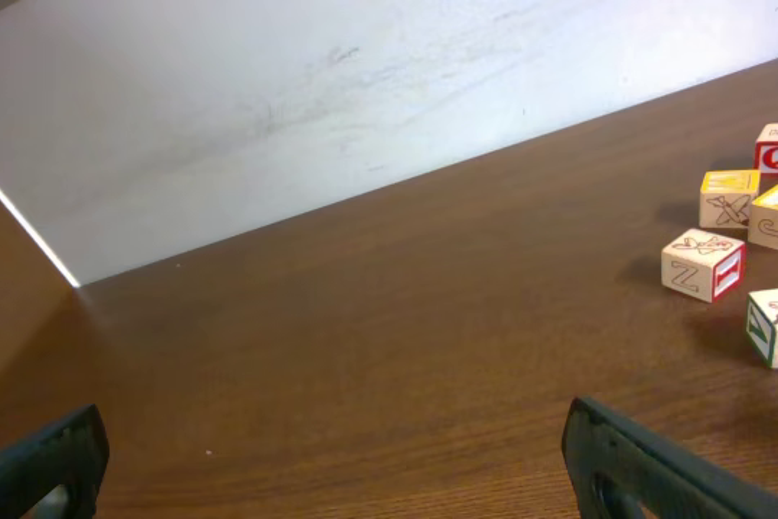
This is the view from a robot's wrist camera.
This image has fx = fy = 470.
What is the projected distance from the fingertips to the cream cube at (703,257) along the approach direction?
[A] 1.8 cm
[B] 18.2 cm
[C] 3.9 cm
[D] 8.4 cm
B
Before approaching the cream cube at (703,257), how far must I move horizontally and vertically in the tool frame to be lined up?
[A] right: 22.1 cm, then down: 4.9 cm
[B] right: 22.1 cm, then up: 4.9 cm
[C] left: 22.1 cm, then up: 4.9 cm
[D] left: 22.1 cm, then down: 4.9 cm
A
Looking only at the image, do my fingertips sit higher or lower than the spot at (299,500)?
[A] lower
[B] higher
B
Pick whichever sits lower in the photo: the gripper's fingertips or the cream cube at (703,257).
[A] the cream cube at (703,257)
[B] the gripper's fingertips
B
